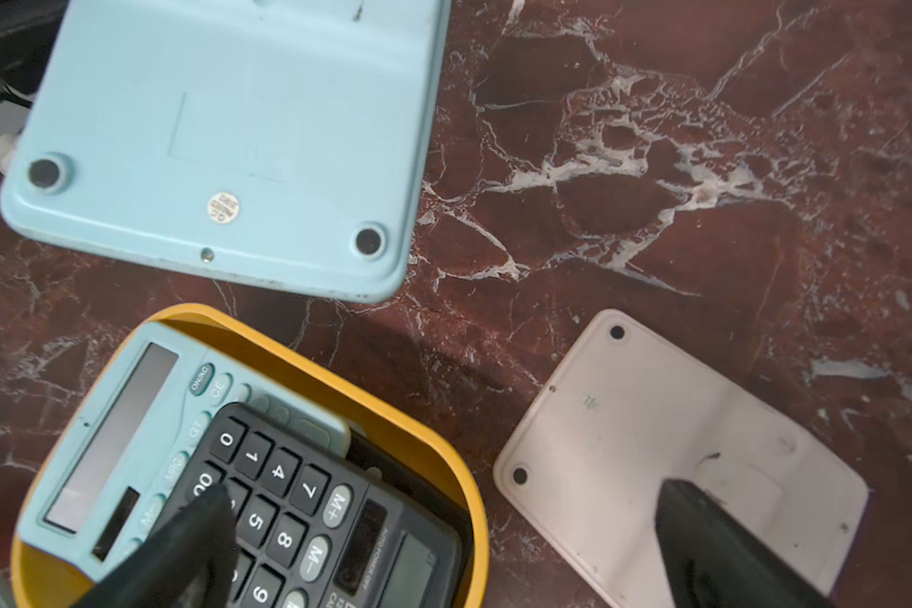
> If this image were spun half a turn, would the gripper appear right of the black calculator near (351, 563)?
no
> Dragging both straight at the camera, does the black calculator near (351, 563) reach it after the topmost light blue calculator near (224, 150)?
yes
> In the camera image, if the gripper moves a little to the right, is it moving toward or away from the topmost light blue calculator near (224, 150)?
away from
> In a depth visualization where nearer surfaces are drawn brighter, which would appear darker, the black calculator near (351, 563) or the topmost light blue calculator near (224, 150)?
the black calculator
